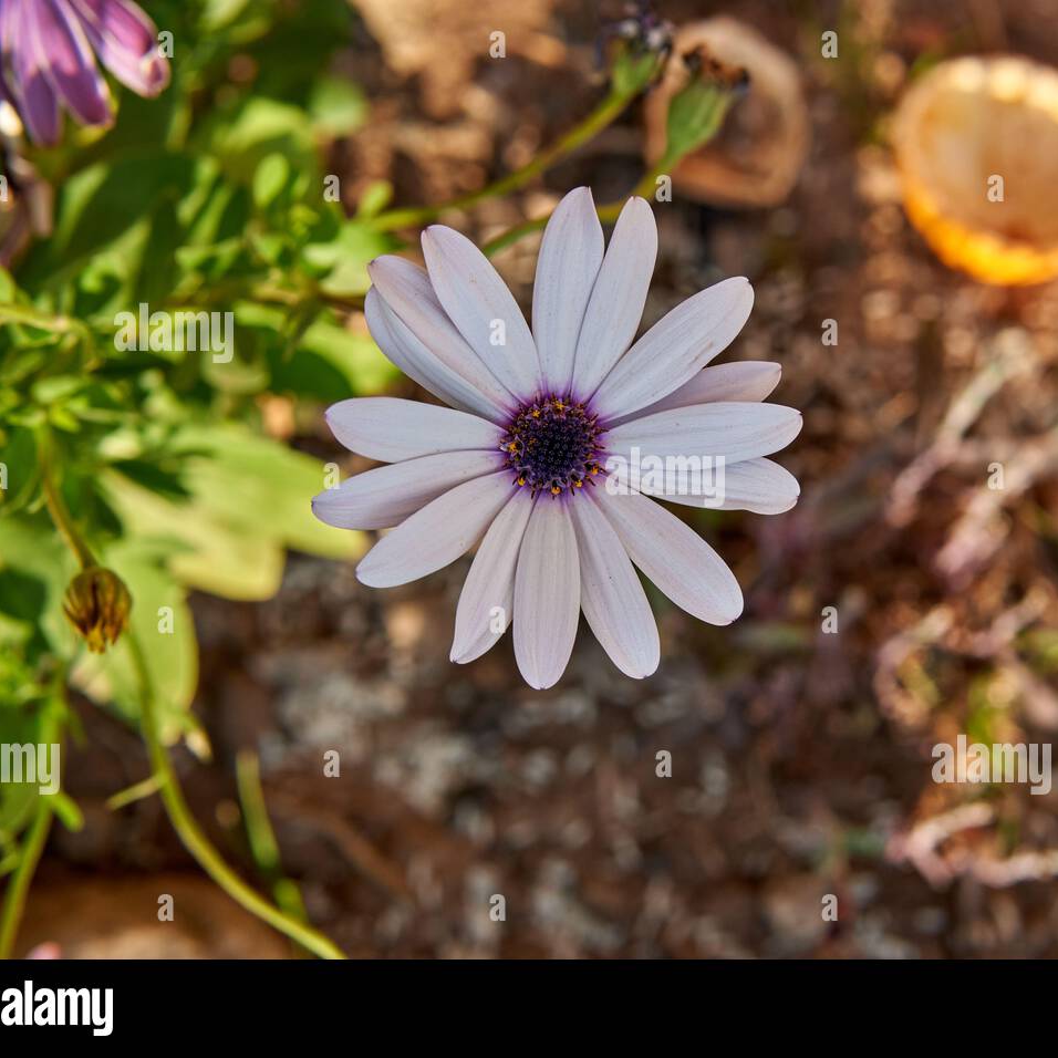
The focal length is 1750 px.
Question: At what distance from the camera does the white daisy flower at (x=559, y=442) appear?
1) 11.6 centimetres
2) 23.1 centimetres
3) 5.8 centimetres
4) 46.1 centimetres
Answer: 2

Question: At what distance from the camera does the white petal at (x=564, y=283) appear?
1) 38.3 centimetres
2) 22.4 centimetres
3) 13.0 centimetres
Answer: 2

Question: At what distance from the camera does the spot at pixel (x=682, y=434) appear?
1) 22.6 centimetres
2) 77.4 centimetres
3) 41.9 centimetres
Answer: 1

